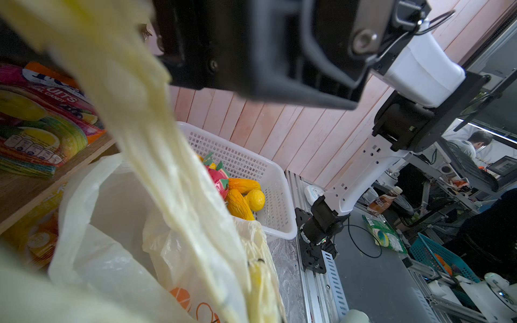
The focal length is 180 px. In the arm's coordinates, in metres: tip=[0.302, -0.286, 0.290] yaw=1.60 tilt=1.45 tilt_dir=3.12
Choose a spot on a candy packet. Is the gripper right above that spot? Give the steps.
Candy packet: at (42, 126)
Spot straight below the gripper: below the picture
Error right in the picture: about -0.209 m
Error up in the picture: about 0.132 m
Picture right, in the arm's axes = (cos(yaw), sin(yaw)) = (cos(1.60), sin(1.60)) = (-0.029, 1.000)
Picture up, in the arm's axes = (-sin(yaw), cos(yaw)) = (-1.000, -0.029)
Move = error right * picture right + error up * picture up = -0.209 * (-0.029, 1.000) + 0.132 * (-1.000, -0.029) = (-0.126, -0.213) m
Target = tip + move = (0.302, -0.286) + (-0.126, -0.213) = (0.176, -0.499) m
Length of the move = sqrt((-0.126)^2 + (-0.213)^2) = 0.247 m
Lined up (within 0.02 m)? 0.247 >= 0.02, so no
